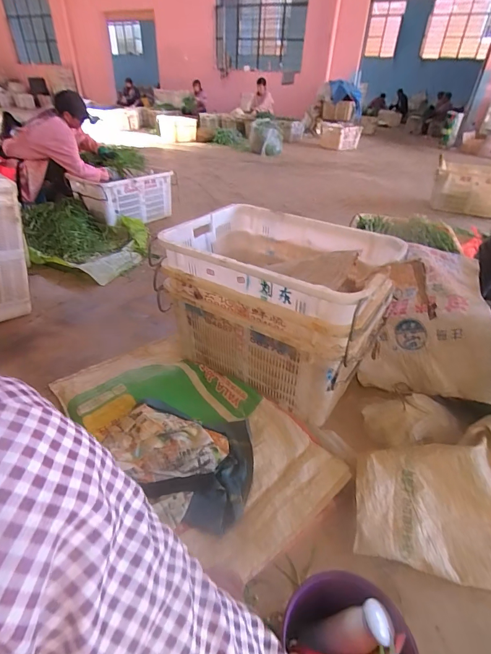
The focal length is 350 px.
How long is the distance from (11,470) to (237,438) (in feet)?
3.23

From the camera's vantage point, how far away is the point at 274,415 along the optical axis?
1146mm

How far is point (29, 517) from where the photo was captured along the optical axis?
13.1 cm

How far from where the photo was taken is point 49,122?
2103mm

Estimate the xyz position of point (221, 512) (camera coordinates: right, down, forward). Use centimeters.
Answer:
(-6.0, 47.1, 89.1)

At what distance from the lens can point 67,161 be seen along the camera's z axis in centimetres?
222.7

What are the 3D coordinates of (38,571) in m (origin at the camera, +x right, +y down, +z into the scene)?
(-0.075, 0.089, 0.128)

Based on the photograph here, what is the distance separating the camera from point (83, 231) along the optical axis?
2.29 metres

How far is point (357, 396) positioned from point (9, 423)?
4.044 feet

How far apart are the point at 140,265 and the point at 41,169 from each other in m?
0.94

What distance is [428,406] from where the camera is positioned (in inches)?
43.98

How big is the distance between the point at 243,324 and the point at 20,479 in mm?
931

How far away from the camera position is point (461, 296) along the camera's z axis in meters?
1.19

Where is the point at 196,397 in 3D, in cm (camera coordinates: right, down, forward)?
(-16.9, 24.4, 122.3)

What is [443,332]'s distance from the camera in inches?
46.61

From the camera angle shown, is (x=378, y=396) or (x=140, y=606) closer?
(x=140, y=606)

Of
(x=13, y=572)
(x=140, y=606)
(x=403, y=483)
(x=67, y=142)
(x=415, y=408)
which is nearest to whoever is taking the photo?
(x=13, y=572)

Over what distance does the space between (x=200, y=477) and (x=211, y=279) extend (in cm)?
55.3

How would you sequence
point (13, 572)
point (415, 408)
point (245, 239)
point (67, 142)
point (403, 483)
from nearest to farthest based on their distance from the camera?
point (13, 572)
point (403, 483)
point (415, 408)
point (245, 239)
point (67, 142)

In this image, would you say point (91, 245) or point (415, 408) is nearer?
point (415, 408)

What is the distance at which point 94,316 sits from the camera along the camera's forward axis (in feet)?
5.57

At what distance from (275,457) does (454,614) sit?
519 mm
